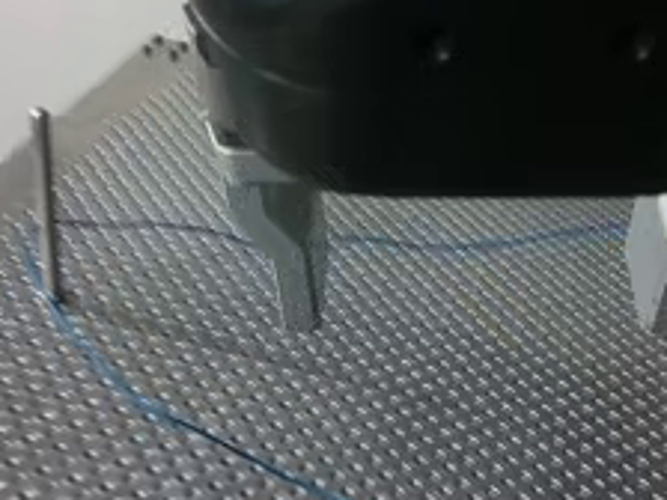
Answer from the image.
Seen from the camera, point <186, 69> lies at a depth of 1.03 meters.
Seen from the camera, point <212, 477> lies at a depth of 0.57 meters.
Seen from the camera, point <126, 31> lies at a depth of 1.63 meters.
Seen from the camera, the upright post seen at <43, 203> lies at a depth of 0.64 meters.
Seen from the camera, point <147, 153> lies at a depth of 0.88 meters.
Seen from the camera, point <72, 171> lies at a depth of 0.84 meters.
